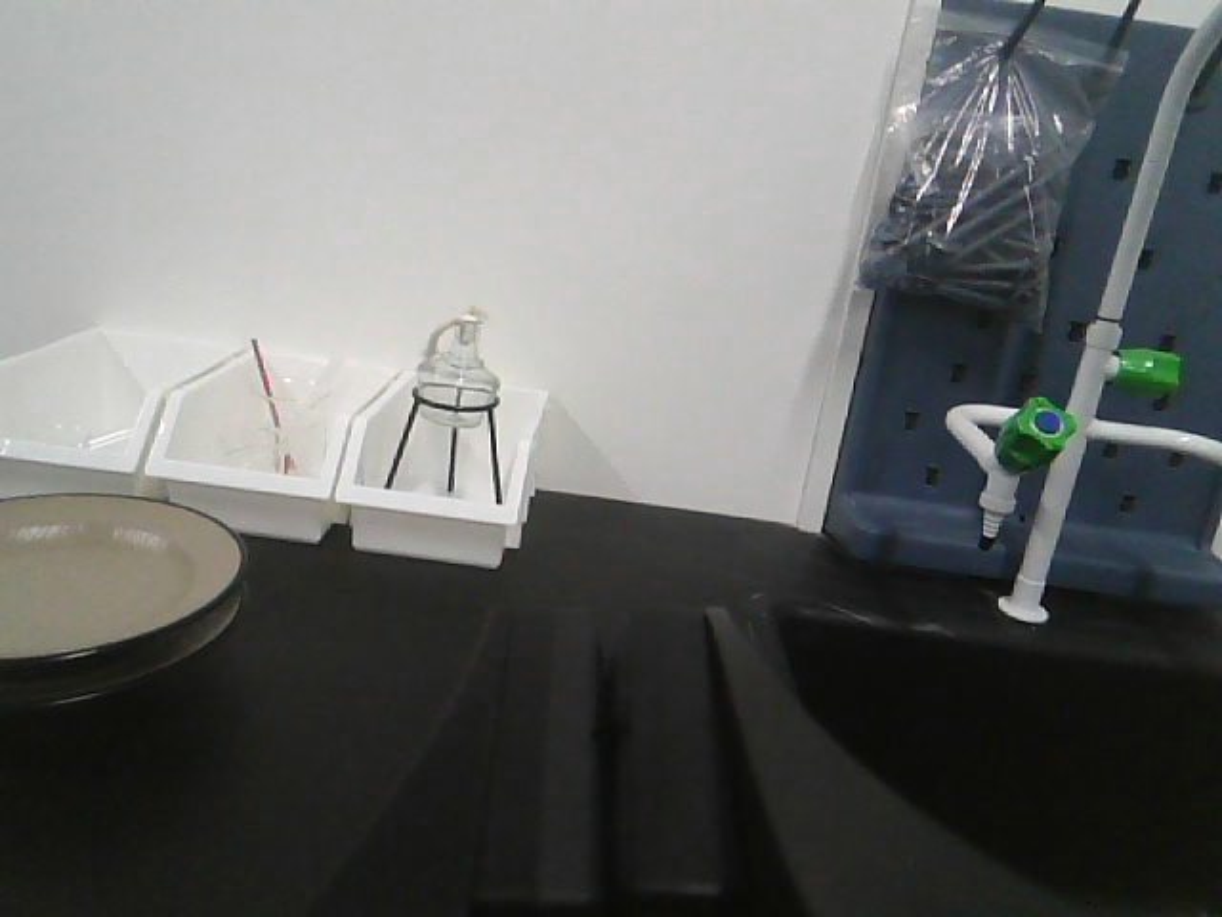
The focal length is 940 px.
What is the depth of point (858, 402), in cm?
96.4
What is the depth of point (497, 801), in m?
0.081
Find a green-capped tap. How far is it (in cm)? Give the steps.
Pixel: (1037, 430)
Edges: (1003, 467), (1061, 409)
Apparent span = √((1061 - 1003)² + (467 - 409)²) = 82 px
True span ≈ 5.5 cm
Distance = focal length × true span / apparent span = 940 × 5.5 / 82 = 63.0 cm
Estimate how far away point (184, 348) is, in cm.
98.8
